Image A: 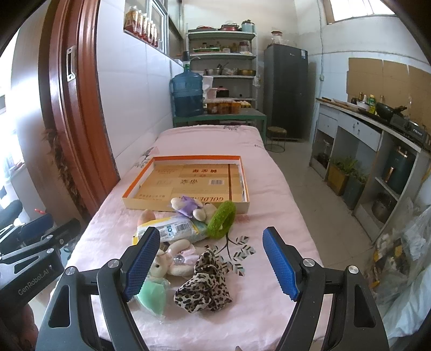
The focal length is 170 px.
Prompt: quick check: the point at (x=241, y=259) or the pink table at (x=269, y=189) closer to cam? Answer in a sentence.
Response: The point at (x=241, y=259) is the nearer one.

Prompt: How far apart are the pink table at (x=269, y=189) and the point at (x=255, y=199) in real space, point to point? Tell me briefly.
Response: Approximately 6.2 cm.

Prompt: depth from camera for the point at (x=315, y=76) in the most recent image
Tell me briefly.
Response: Looks like 174.1 cm.

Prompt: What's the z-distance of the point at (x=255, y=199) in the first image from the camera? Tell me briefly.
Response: Estimated at 40.0 cm.

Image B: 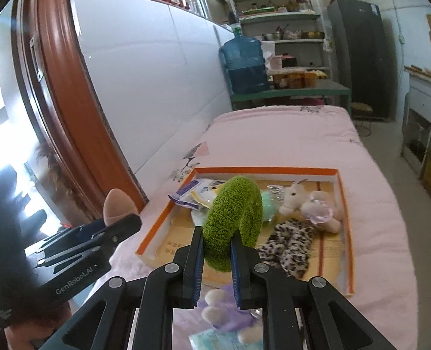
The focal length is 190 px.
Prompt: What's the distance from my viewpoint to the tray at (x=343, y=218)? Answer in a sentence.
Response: It's 22.1 cm away.

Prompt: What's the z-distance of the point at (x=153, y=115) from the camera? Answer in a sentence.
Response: It's about 46.4 cm away.

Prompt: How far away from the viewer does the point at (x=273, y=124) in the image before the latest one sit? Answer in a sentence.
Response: I'd estimate 218.1 cm.

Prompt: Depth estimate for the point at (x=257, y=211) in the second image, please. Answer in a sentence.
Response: I'd estimate 12.8 cm.

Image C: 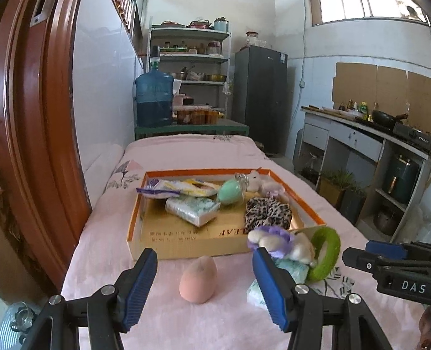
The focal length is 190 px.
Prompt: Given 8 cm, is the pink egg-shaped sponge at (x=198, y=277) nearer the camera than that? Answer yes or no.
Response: No.

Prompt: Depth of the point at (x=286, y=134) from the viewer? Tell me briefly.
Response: Estimated at 259.4 cm.

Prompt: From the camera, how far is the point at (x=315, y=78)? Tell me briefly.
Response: Roughly 191.3 cm.

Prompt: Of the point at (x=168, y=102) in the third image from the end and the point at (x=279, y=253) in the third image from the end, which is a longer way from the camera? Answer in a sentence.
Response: The point at (x=168, y=102) in the third image from the end lies farther out.

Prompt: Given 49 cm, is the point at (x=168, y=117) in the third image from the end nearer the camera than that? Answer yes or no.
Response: No.

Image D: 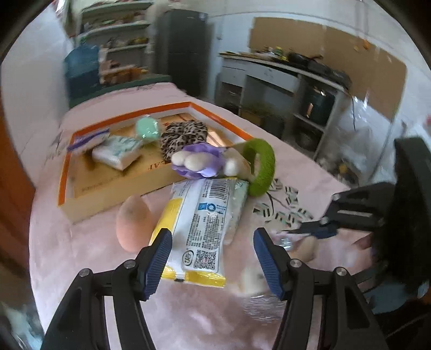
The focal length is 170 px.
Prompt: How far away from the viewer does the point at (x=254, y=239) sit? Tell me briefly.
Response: Depth: 11.5 cm.

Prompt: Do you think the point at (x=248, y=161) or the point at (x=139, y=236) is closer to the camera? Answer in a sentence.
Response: The point at (x=139, y=236) is closer.

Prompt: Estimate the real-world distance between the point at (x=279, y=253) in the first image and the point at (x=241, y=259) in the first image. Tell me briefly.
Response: Best guess: 20.5 cm.

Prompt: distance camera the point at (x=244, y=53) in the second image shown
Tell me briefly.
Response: Approximately 99.6 cm.

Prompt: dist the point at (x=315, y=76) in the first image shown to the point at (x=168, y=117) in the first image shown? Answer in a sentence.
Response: They're about 223.8 cm apart.

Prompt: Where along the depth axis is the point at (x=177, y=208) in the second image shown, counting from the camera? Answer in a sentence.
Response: That's 34.9 cm.

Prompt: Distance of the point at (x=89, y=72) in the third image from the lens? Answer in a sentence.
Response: The depth is 31.7 cm.

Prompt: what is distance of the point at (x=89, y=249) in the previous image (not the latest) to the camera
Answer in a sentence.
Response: I'd estimate 22.2 cm.

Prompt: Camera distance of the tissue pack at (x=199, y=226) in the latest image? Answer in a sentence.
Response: The camera is 12.6 cm from the tissue pack at (x=199, y=226) in the latest image.

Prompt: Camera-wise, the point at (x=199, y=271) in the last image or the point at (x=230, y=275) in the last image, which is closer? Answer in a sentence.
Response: I'd say the point at (x=199, y=271) in the last image.

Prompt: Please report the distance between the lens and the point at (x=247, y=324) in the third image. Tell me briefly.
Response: Depth: 14.8 cm.

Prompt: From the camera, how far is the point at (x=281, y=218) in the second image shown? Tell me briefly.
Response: Close to 25.9 cm.

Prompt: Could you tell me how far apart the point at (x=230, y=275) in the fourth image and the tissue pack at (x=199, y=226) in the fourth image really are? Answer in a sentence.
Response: They're about 5.7 cm apart.

